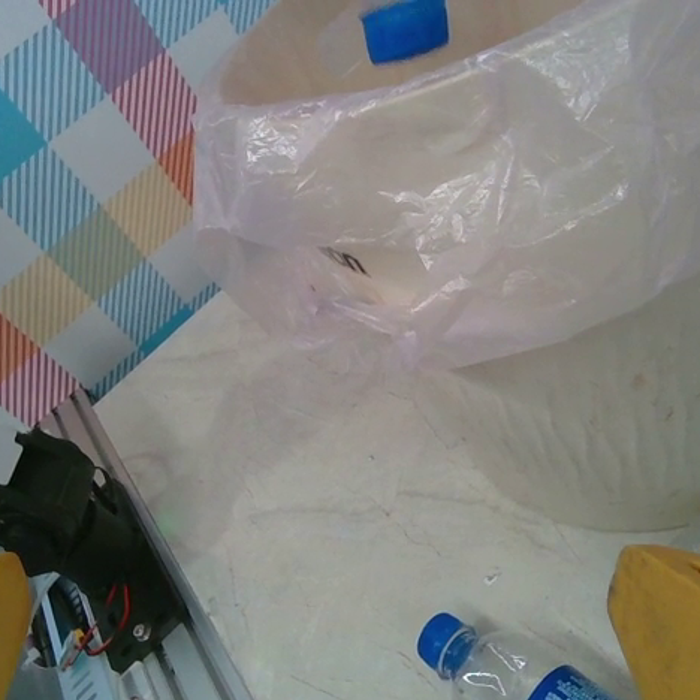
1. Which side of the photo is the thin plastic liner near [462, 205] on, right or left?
Right.
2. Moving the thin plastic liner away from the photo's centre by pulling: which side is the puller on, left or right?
Right.
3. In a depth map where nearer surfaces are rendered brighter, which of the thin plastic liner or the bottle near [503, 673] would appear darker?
The bottle.
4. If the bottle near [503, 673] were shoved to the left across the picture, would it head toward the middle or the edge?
The middle.
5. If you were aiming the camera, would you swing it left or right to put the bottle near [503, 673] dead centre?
Right.
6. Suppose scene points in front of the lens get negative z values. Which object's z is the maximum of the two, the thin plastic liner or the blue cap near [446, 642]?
The thin plastic liner.
